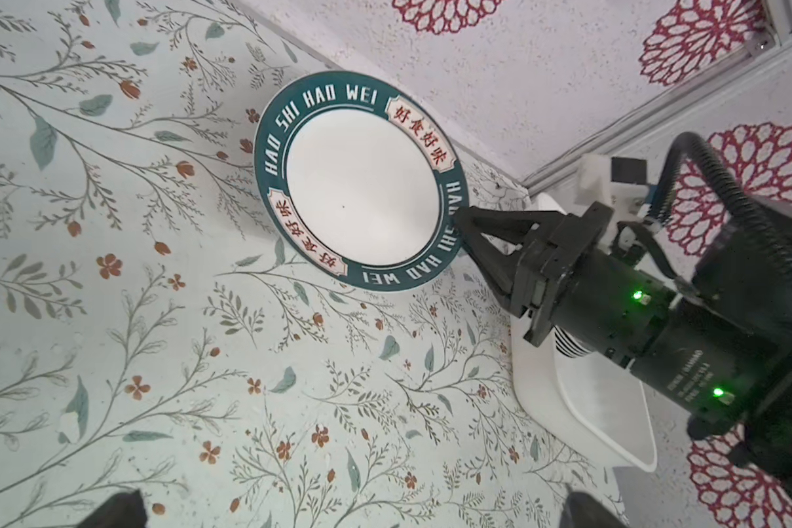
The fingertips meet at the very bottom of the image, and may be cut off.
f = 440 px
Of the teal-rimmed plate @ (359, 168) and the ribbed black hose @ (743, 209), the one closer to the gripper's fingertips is the ribbed black hose.
